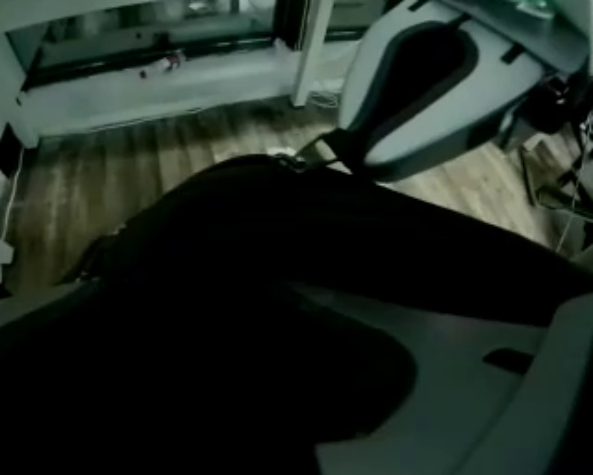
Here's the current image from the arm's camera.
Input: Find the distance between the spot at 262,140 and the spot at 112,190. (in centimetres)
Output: Around 62.8 centimetres.
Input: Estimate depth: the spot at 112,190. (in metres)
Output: 0.835 metres or so.
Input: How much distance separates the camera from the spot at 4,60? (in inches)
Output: Depth: 23.3 inches.
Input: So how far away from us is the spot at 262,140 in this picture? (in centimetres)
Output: Depth: 109.8 centimetres.
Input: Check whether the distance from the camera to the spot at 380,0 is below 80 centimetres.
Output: no
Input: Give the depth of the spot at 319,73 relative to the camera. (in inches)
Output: 50.4 inches or so.
